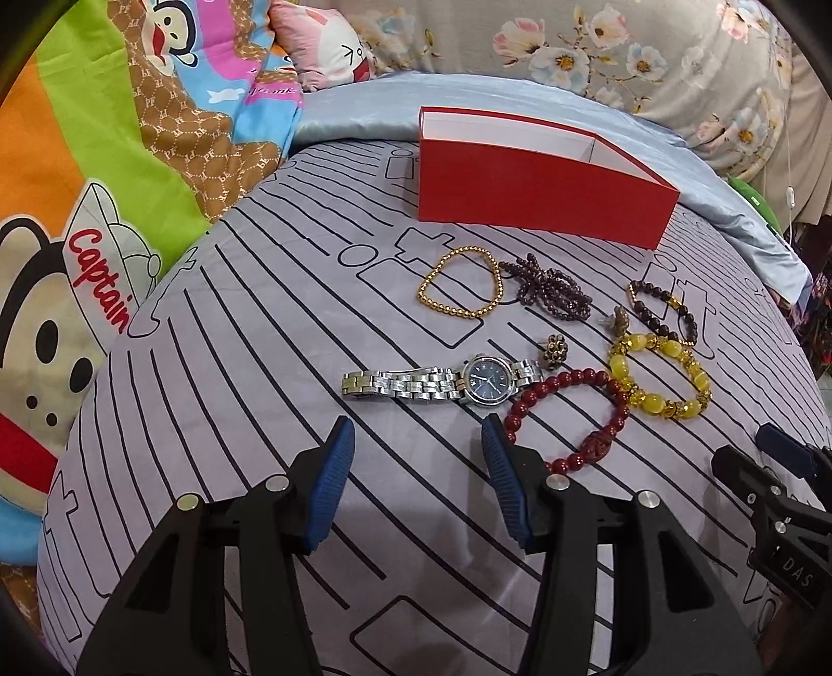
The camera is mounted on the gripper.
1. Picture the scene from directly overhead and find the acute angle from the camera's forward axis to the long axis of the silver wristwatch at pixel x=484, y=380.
89 deg
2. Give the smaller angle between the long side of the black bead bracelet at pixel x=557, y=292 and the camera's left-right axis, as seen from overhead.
37 deg
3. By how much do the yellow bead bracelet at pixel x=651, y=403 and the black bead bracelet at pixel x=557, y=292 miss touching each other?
1 inch
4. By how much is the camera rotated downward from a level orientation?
51 deg
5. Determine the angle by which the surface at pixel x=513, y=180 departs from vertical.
2 deg
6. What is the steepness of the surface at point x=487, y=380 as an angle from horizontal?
8 deg
